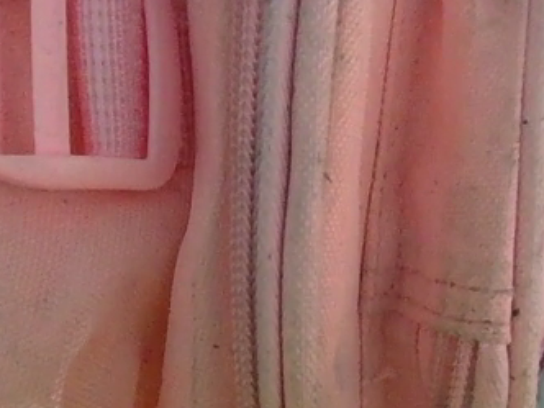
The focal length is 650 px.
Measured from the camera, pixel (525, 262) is 10.5 centimetres away.
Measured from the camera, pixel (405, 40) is 11.2 centimetres away.
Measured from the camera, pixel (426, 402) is 11.0 centimetres away.
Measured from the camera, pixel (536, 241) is 10.6 centimetres away.
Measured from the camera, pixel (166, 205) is 11.5 centimetres away.
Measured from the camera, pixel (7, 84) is 9.8 centimetres away.
